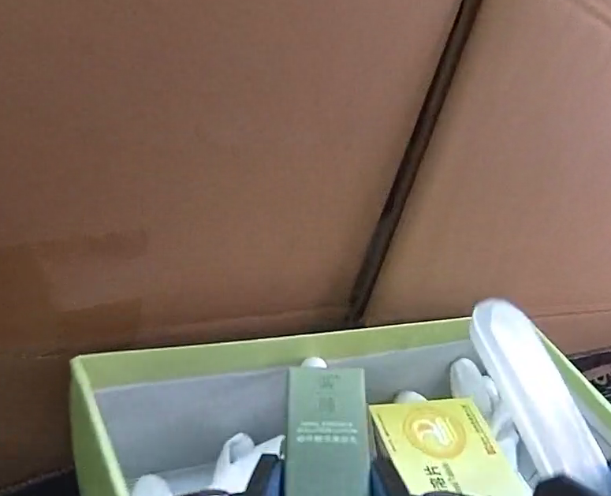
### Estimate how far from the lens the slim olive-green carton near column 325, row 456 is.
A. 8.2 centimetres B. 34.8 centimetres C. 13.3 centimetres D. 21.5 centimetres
C

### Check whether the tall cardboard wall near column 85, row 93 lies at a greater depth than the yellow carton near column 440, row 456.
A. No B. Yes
A

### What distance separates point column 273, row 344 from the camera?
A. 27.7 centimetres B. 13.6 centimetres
A

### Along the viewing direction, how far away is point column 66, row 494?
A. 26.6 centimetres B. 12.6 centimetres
A

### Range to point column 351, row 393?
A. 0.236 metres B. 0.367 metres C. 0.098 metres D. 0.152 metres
D

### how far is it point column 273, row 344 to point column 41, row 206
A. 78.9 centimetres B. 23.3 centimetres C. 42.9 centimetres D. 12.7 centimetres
D

